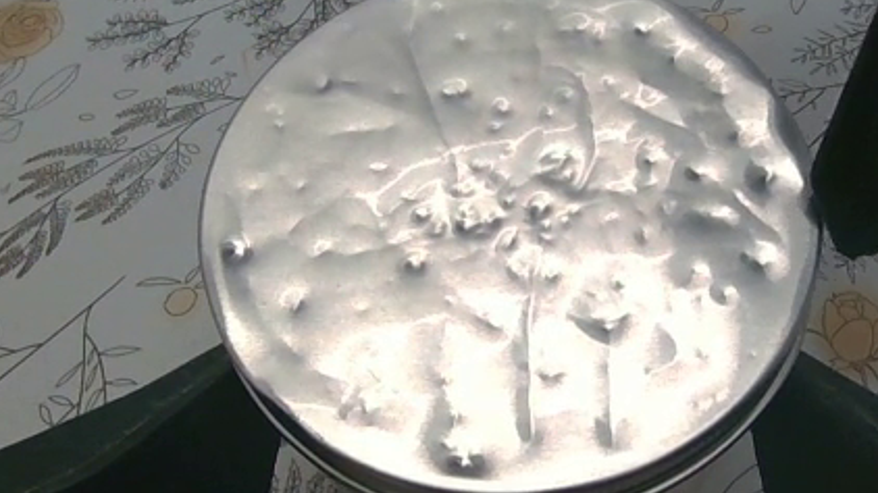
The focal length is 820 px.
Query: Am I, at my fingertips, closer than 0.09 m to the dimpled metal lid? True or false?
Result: True
